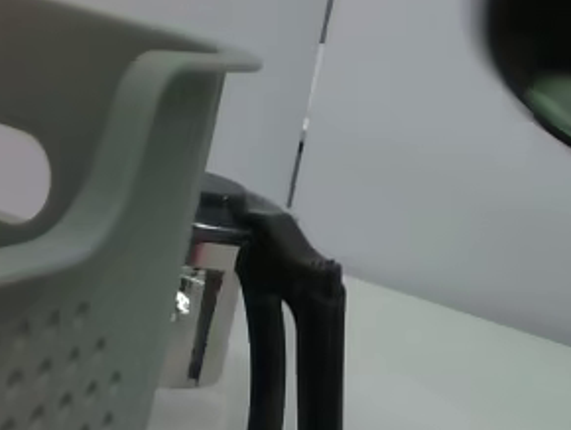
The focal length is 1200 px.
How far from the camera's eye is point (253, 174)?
856mm

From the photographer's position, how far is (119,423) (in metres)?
0.282

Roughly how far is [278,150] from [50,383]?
0.642 meters

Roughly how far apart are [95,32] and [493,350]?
513mm

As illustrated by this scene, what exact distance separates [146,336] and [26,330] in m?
0.054

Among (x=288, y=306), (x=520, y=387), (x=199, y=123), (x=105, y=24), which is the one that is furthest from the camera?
(x=520, y=387)

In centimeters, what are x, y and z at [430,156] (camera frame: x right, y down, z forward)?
(10.5, -4.3, 86.8)

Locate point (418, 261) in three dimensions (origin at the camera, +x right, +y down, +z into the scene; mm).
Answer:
(98, 34, 883)

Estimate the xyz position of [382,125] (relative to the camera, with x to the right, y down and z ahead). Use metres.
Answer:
(0.071, -0.066, 0.877)

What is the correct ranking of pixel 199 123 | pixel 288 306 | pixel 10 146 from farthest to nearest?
pixel 10 146
pixel 288 306
pixel 199 123

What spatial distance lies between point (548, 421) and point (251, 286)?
0.873 feet

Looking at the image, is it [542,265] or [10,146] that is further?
[542,265]

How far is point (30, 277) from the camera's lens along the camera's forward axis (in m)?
0.213

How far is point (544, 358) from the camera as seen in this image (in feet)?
2.590

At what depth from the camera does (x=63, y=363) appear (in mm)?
249

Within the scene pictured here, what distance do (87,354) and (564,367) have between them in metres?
0.572

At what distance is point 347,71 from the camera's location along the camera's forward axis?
0.881 metres

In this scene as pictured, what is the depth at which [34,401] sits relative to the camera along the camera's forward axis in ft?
0.792

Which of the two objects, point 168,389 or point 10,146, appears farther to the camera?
point 10,146

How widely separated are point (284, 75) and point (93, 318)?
0.614 metres

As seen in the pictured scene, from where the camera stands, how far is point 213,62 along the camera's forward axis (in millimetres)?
262

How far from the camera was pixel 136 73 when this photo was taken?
0.239 meters
